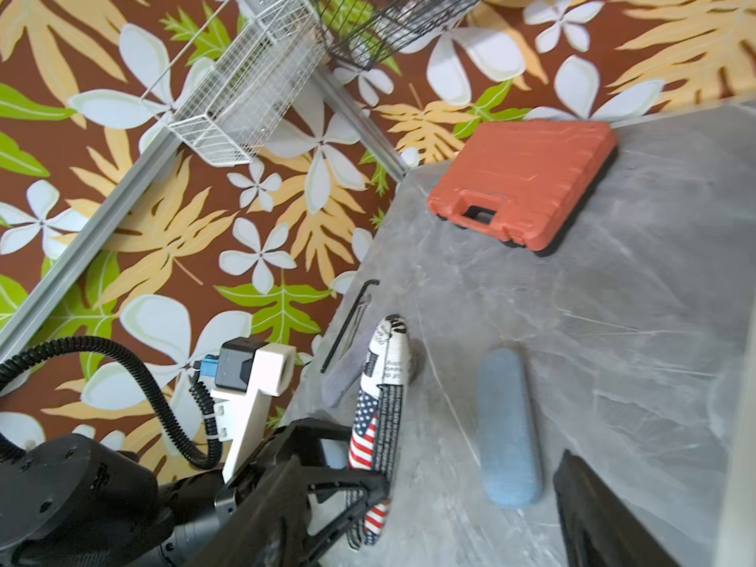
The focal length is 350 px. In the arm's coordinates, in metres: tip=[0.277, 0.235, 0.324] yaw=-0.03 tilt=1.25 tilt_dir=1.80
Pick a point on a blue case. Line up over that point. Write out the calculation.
Blue case: pixel (507, 431)
Where the gripper would land: (647, 563)
Error right in the image ~ -0.090 m
Error up in the image ~ 0.107 m
Image right, in the arm's axes = (cos(yaw), sin(yaw)) = (cos(-0.03), sin(-0.03)) = (1.000, -0.030)
Image up, in the arm's axes = (-sin(yaw), cos(yaw)) = (0.030, 1.000)
Move = error right * image right + error up * image up = -0.090 * (1.000, -0.030) + 0.107 * (0.030, 1.000) = (-0.087, 0.110) m
Target = tip + move = (0.277, 0.235) + (-0.087, 0.110) = (0.190, 0.345) m
Length of the move = sqrt((-0.087)**2 + 0.110**2) = 0.140 m
Lined up before moving (within 0.02 m)? 0.140 >= 0.02, so no
